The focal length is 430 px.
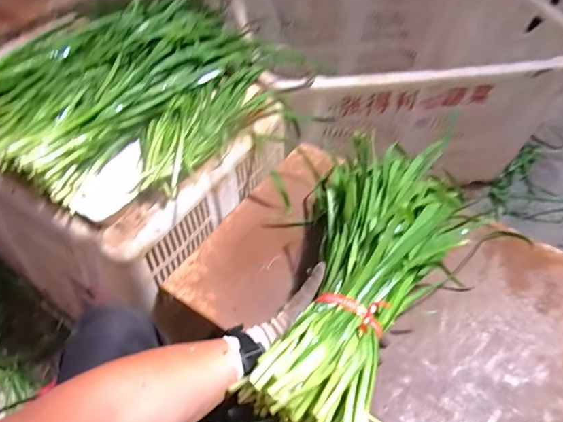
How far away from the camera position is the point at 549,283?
24.36 inches

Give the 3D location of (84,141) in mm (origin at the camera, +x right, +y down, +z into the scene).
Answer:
(-263, -93, 552)

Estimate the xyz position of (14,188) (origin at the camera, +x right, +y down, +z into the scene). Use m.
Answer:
(-0.378, -0.032, 0.573)

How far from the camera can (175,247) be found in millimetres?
583

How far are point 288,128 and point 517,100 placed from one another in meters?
0.463

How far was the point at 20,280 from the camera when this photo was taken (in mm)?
831

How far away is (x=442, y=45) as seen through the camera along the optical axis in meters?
1.278

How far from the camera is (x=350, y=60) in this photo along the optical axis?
1291 mm

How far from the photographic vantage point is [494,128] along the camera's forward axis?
96.1cm

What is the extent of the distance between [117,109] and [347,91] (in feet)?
1.368

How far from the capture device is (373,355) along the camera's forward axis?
0.421 metres

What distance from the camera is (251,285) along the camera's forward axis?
58.7 cm

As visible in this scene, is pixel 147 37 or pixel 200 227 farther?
pixel 147 37

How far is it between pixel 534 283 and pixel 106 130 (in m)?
0.621

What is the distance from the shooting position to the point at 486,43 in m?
1.202

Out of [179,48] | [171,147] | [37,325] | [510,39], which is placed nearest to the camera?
[171,147]

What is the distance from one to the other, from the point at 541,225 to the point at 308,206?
68.9cm

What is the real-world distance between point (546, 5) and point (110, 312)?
1.157 m

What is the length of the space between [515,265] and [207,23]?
649mm

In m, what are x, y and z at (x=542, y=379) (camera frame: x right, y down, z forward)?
(0.304, 0.199, 0.527)

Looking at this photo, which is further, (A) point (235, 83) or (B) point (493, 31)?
(B) point (493, 31)

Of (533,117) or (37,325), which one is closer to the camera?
(37,325)

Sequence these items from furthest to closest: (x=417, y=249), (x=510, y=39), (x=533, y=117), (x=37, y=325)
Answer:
(x=510, y=39)
(x=533, y=117)
(x=37, y=325)
(x=417, y=249)
